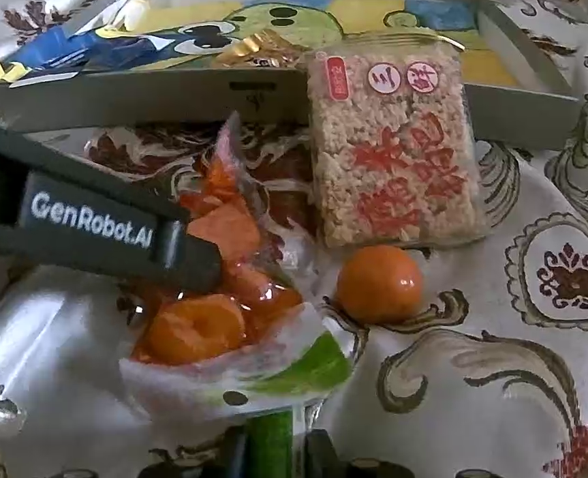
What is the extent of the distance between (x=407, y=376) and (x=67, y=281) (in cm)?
13.8

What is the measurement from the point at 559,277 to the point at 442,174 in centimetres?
7.0

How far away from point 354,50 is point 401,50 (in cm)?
2.3

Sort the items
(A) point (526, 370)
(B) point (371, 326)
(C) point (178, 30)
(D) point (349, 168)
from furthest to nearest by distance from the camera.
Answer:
1. (C) point (178, 30)
2. (D) point (349, 168)
3. (B) point (371, 326)
4. (A) point (526, 370)

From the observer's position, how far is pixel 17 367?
164mm

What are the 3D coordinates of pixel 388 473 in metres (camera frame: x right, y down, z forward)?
(0.018, 0.043, 0.085)

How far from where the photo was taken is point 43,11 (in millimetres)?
446

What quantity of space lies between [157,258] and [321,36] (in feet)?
1.136

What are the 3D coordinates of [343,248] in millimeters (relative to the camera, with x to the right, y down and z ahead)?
(22, 4, 226)

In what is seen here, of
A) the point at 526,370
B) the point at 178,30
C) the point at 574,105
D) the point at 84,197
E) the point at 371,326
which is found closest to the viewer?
the point at 84,197

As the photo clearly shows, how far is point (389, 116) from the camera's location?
22.7 centimetres

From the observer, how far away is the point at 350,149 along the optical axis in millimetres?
226

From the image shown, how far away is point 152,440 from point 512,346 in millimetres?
129

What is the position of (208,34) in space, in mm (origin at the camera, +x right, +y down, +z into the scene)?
(-71, -179, 409)

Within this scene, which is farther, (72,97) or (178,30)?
(178,30)

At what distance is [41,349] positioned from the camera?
0.566ft

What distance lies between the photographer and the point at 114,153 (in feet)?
0.926

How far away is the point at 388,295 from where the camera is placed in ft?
0.628

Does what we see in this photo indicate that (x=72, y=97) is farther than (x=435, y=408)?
Yes

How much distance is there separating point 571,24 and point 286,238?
0.432m

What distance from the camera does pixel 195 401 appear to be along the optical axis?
152 mm

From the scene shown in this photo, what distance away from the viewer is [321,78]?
0.229 m
